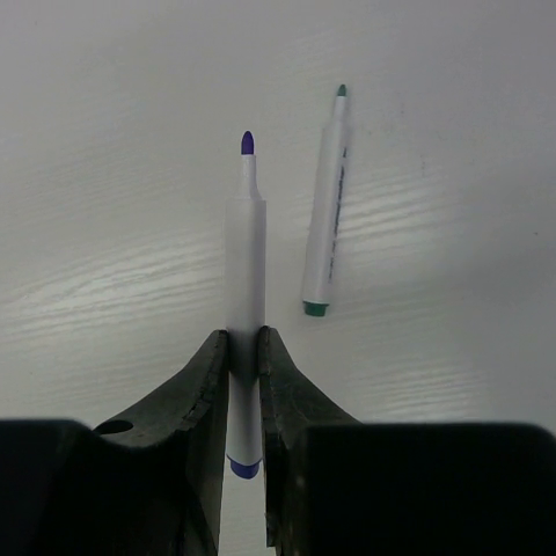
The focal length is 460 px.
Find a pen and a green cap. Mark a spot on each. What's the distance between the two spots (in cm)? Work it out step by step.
Pen: pixel (330, 173), depth ≈ 22.0 cm
Green cap: pixel (314, 309), depth ≈ 22.5 cm
Offset in the image plane ≈ 6.6 cm
Depth offset = 22.5 - 22.0 = 0.5 cm
Straight-line distance = √(offset in the image plane² + depth offset²) = √(6.6² + 0.5²) = 6.6 cm
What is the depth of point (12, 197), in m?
0.239
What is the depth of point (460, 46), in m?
0.216
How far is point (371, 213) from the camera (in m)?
0.223
